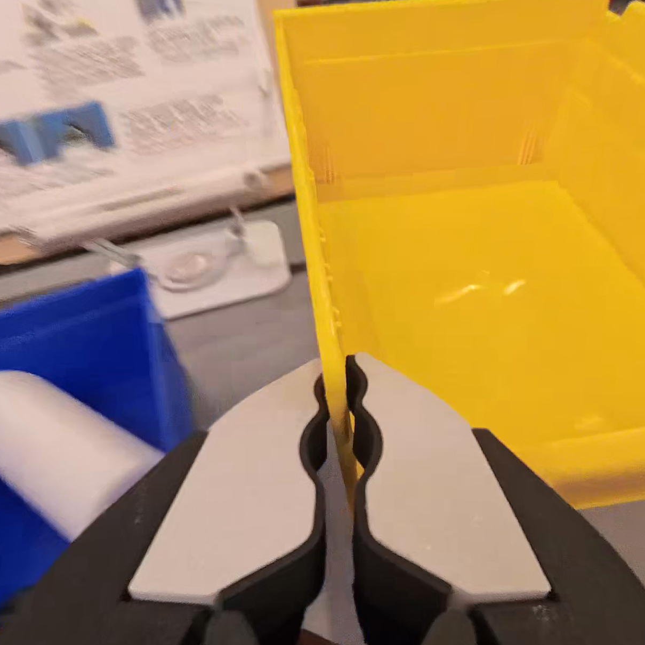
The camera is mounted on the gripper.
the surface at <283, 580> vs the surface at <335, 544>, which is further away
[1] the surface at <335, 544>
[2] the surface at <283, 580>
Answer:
[1] the surface at <335, 544>
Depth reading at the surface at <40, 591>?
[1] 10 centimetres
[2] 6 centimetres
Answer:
[2] 6 centimetres
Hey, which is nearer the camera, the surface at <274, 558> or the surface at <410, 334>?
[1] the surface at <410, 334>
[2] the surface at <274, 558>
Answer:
[2] the surface at <274, 558>
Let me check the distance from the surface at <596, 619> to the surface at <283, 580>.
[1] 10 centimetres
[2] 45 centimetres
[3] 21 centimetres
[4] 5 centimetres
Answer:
[4] 5 centimetres
